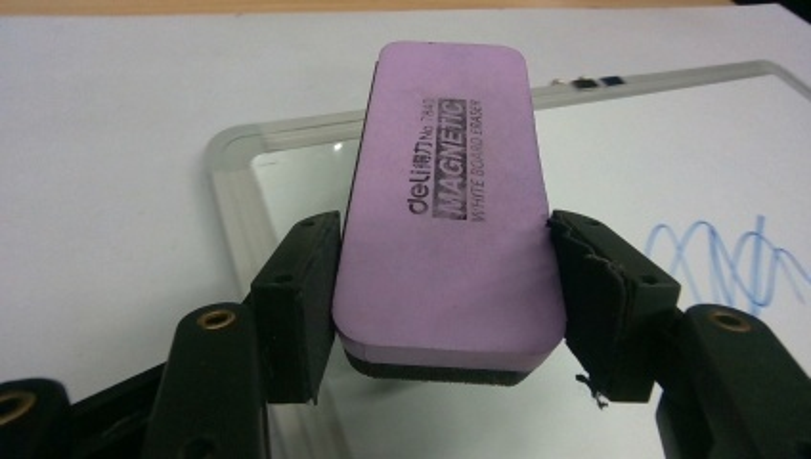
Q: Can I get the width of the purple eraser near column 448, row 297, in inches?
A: 1.8 in
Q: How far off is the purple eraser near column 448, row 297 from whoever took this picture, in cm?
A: 8.6 cm
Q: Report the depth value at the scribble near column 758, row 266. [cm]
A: 20.6 cm
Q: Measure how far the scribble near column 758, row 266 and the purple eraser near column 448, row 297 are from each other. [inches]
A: 8.1 in
